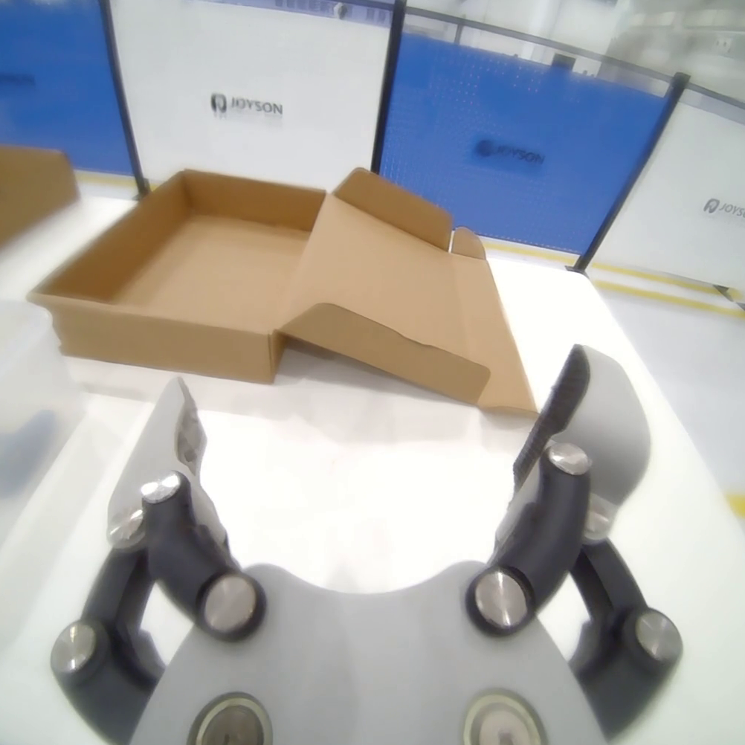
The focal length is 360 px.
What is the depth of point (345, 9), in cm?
166.5
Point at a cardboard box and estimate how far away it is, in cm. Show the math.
Location: (215, 269)
Endpoints: (87, 250), (497, 297)
Span in the image = sqrt((497 - 87)^2 + (297 - 250)^2) = 413 px
True span: about 49.0 cm
Depth = focal length * true span / span in the image = 360 * 49.0 / 413 = 42.7 cm
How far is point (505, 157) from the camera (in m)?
2.043
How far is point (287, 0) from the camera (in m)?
1.653
